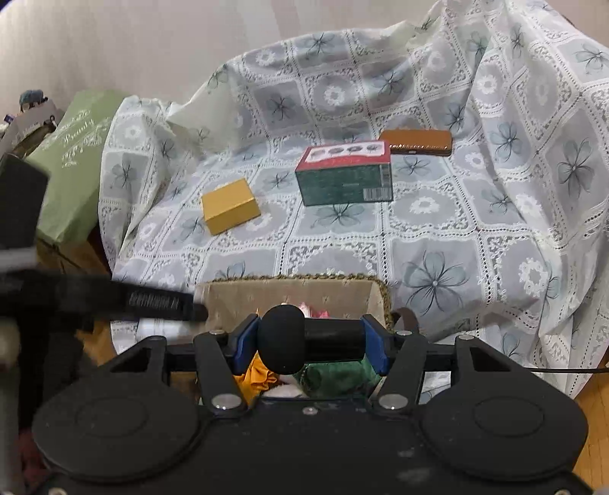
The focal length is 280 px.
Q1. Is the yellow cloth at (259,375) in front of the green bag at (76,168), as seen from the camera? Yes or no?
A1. Yes.

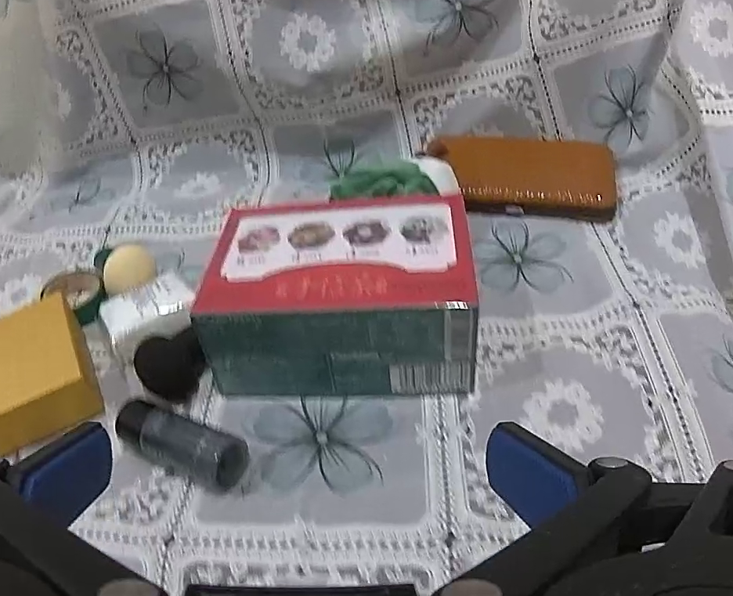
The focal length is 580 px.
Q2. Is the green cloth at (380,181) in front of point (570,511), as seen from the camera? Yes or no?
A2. No.

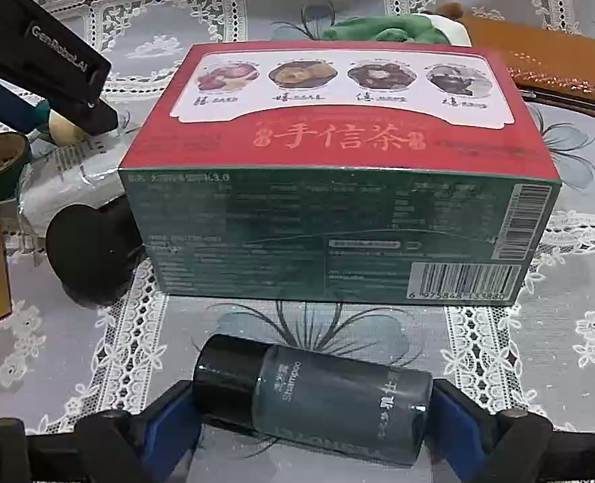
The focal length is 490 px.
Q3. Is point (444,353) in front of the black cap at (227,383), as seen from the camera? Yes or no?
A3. No.

